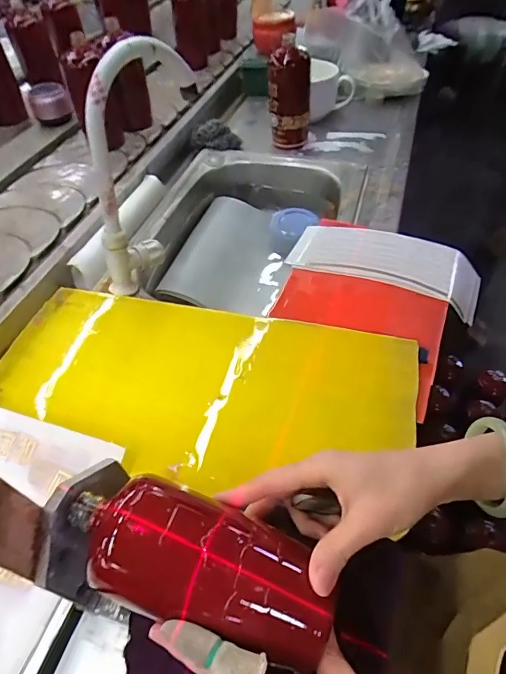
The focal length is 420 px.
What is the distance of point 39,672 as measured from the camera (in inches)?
12.72

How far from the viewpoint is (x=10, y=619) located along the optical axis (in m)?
0.357

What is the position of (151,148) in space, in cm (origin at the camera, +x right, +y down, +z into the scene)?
(-21.6, -40.2, 90.0)

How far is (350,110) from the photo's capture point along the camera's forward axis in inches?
38.50

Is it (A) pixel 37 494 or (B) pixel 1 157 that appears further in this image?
(B) pixel 1 157

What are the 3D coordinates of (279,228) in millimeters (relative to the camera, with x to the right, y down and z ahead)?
(50, -206, 800)

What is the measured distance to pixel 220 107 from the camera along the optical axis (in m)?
1.102

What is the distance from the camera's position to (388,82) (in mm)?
1068

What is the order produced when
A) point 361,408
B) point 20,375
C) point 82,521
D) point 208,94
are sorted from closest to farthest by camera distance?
point 82,521 < point 361,408 < point 20,375 < point 208,94

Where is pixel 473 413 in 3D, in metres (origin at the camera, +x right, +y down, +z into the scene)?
(0.526, 0.183, 1.008)

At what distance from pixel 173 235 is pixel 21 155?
485 mm

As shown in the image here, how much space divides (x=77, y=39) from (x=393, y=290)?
2.312ft

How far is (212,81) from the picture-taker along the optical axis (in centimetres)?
108.3

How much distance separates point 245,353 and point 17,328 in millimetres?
317

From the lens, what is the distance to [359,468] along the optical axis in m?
0.309

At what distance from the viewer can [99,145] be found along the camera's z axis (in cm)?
49.6

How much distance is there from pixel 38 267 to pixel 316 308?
1.338ft

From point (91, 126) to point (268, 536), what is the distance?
47.1 cm

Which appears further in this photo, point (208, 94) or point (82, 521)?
point (208, 94)

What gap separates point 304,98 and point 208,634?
0.886 m

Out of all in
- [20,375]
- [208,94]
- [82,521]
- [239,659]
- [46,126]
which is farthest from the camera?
[208,94]

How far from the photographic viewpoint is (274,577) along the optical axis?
0.915ft

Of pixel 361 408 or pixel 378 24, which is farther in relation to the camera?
pixel 378 24
